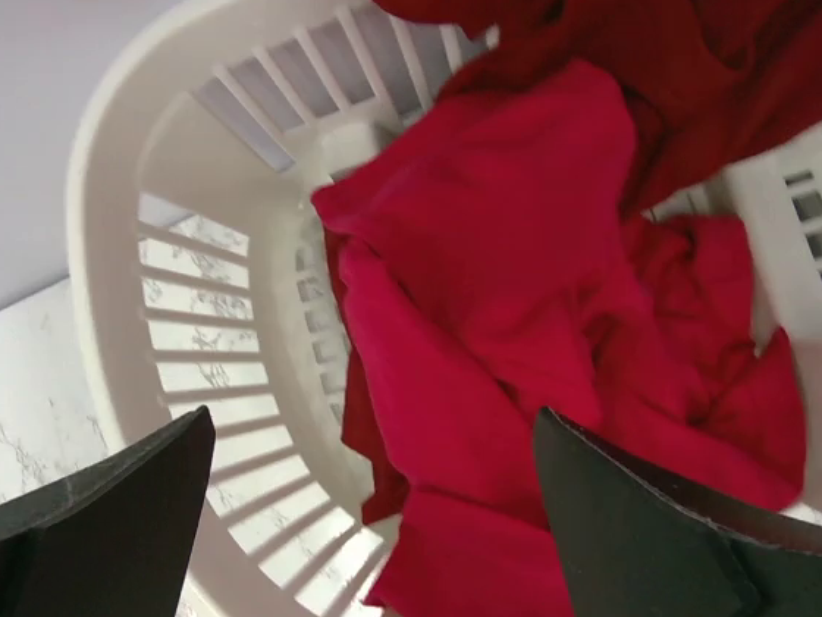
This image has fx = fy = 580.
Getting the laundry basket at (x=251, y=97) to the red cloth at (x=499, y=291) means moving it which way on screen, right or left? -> right
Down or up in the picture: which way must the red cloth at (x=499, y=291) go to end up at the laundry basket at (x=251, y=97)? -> up
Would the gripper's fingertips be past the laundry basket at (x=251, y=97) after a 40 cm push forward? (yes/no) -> yes
